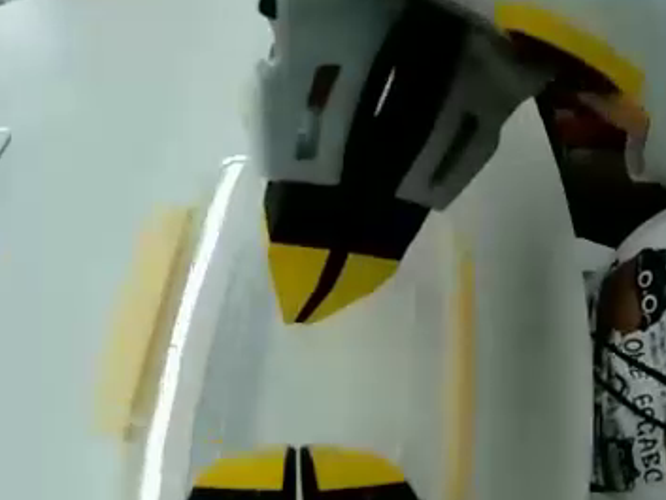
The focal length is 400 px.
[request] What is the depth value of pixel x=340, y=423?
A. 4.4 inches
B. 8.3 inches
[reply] B.
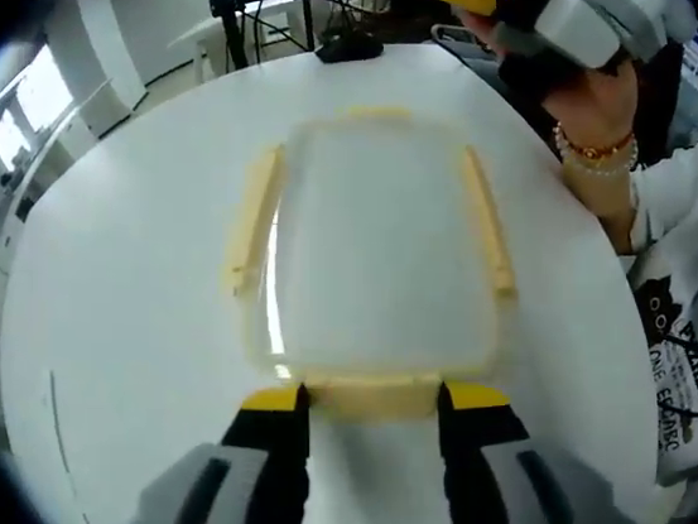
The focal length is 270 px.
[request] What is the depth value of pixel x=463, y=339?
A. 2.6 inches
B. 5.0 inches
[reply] B.
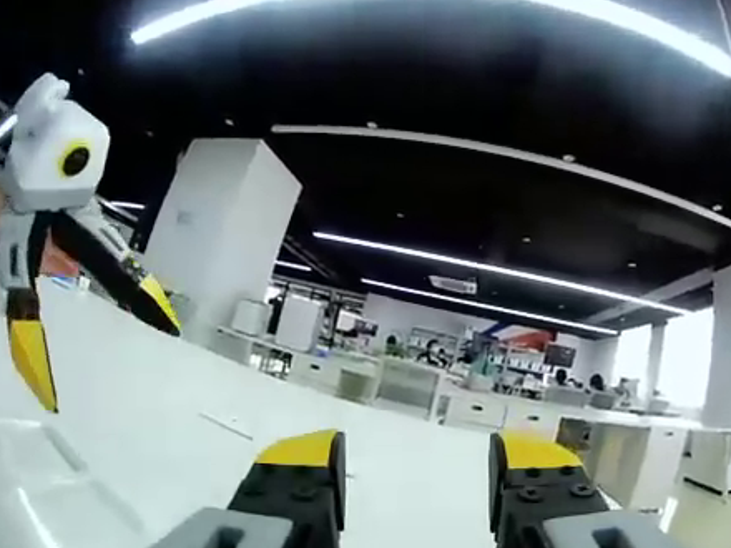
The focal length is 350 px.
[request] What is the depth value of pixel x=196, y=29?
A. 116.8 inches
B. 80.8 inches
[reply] B.
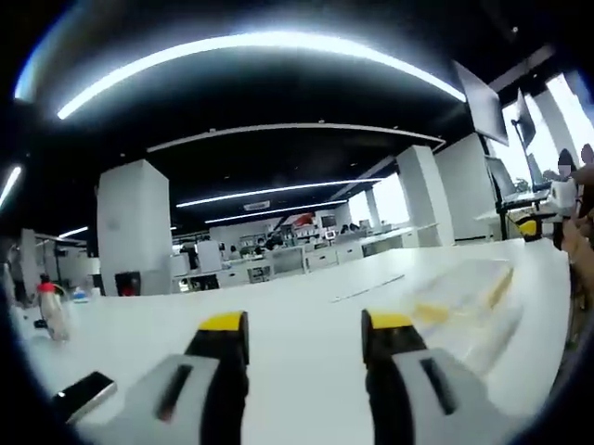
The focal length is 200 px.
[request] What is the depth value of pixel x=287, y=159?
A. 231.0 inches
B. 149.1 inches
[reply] B.
